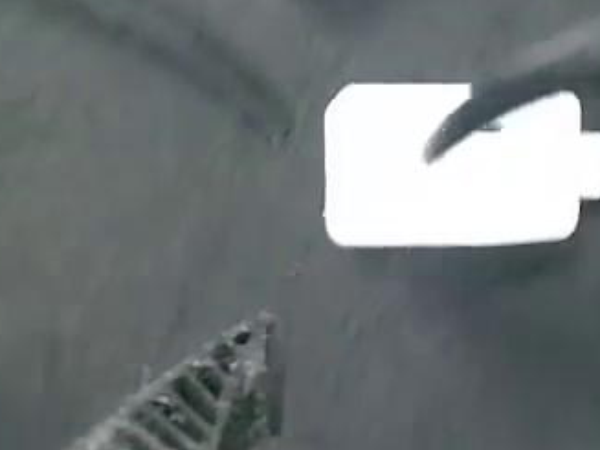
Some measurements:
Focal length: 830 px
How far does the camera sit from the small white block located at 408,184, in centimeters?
~16 cm.
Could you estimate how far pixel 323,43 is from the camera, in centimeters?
~17 cm.
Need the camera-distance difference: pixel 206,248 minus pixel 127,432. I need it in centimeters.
~7 cm.
